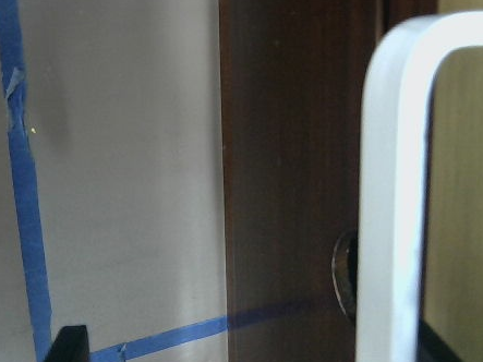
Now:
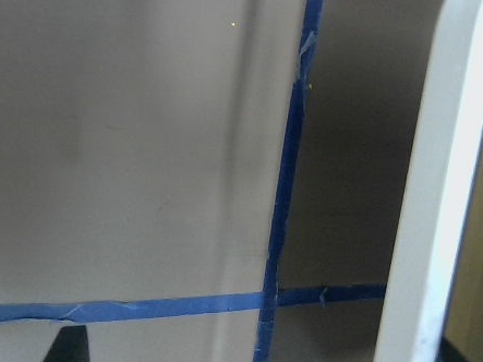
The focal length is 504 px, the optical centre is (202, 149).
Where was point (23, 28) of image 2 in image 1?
out of view
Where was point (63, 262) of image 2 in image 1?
out of view
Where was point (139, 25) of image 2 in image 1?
out of view
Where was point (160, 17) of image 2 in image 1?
out of view
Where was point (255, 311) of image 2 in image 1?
out of view
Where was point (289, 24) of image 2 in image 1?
out of view
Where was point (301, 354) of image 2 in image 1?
out of view
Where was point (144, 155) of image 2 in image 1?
out of view
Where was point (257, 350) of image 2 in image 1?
out of view
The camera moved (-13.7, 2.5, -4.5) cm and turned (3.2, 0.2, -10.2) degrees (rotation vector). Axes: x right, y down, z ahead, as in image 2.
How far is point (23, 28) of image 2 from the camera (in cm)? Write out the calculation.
Same point in image 1: out of view, so can't triangulate
Estimated depth ≈ 21.7 cm
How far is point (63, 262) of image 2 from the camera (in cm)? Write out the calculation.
Same point in image 1: out of view, so can't triangulate
Estimated depth ≈ 24.2 cm
